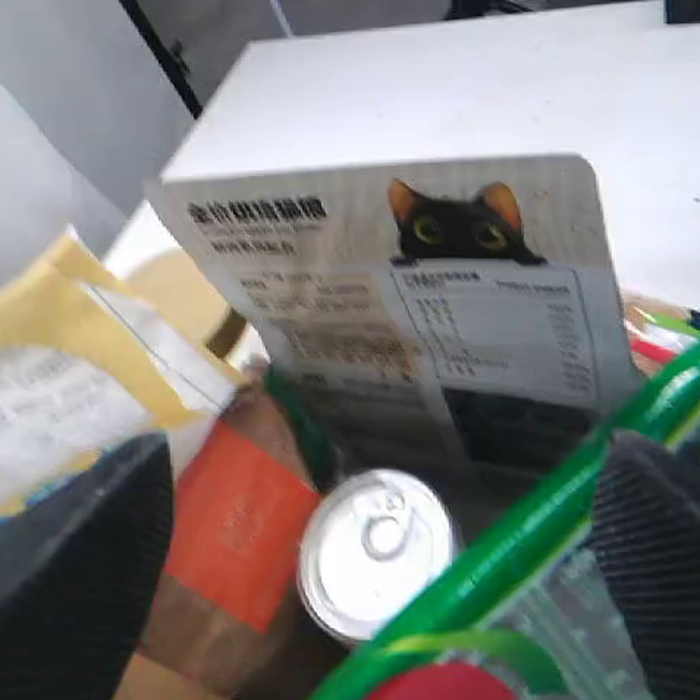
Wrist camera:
Teleop question: on the wrist feed, do I drive up or down to aim at the green seaweed snack bag at (542, 545)?
Down.
What distance is the green seaweed snack bag at (542, 545) from the camera at, in cm?
26.6 centimeters.
how far sideways is the green seaweed snack bag at (542, 545) from the tool tip
I need it in cm.
5.8 centimeters to the right.
